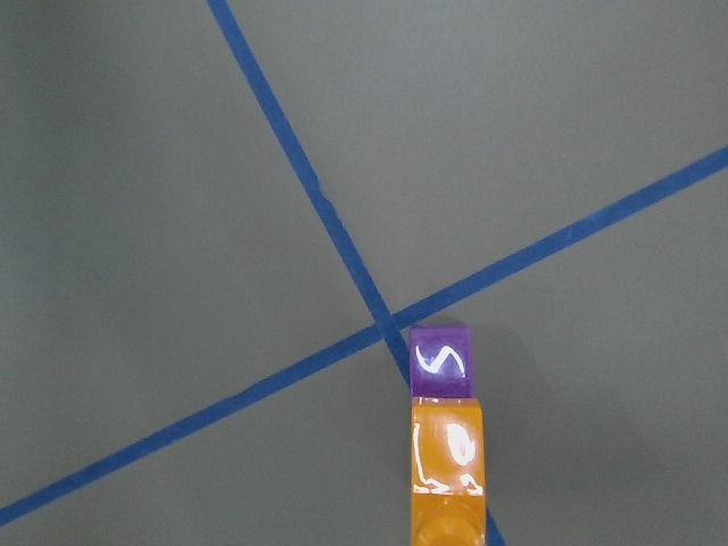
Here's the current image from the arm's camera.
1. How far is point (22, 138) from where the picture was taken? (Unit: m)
roughly 0.324 m
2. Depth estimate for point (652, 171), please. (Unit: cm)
roughly 27.4 cm
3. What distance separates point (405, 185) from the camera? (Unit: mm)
roughly 292 mm
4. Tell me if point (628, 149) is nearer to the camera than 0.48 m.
yes
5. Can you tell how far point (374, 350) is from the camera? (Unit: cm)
roughly 29.6 cm
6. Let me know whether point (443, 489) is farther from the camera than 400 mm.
no
